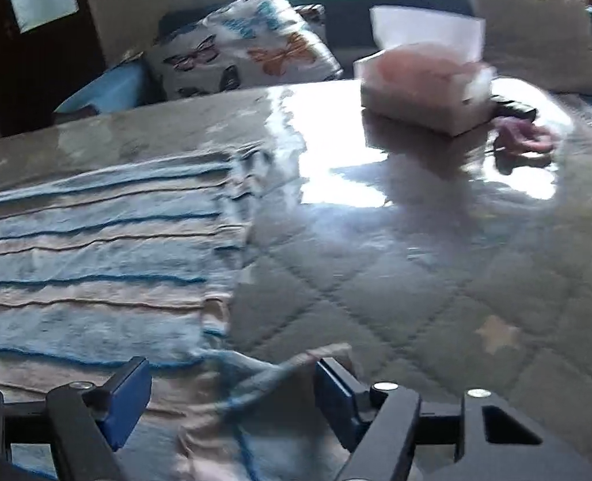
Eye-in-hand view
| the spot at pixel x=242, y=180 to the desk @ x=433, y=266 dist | 16.6 cm |
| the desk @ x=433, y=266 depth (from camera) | 23.8 cm |
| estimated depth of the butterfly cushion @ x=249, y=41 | 145.3 cm |
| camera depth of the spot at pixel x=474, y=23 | 34.3 cm |
